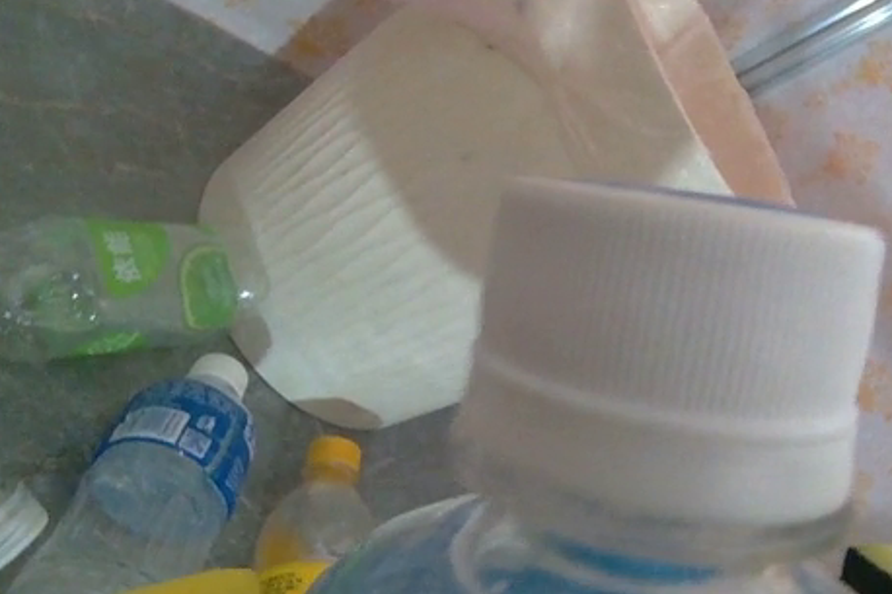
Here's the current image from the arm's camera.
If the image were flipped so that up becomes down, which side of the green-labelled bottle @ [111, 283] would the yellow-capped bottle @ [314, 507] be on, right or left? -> right
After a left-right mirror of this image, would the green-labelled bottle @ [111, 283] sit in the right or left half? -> right
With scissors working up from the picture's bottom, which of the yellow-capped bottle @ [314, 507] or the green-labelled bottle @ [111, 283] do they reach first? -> the yellow-capped bottle
